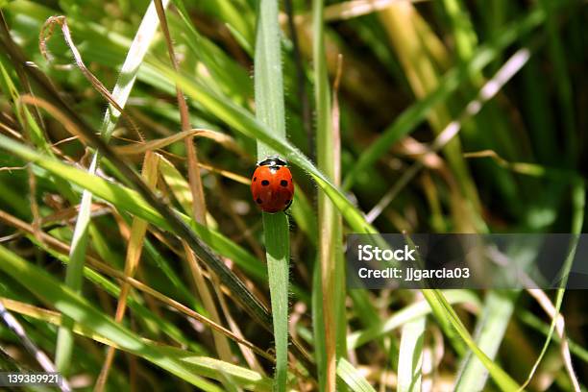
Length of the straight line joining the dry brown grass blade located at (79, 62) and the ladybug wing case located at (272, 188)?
about 2.9 cm
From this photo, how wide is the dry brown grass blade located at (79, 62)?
about 0.1 cm
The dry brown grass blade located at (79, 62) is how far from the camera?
about 11.7 cm
